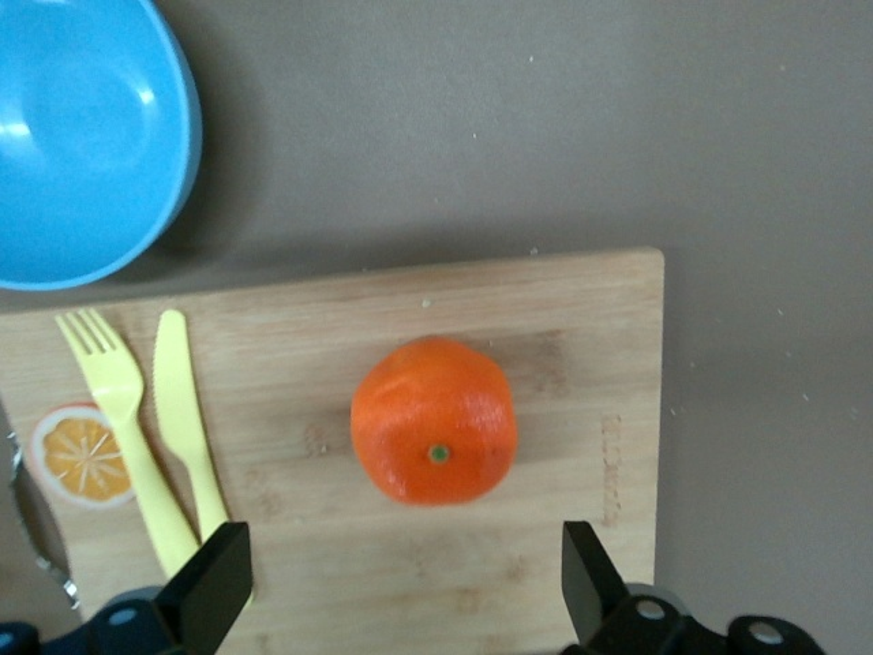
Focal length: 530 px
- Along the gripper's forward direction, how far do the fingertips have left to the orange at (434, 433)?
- 0.047 metres more.
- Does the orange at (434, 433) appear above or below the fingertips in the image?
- The orange at (434, 433) appears above the fingertips in the image.
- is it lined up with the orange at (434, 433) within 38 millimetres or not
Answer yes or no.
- Yes
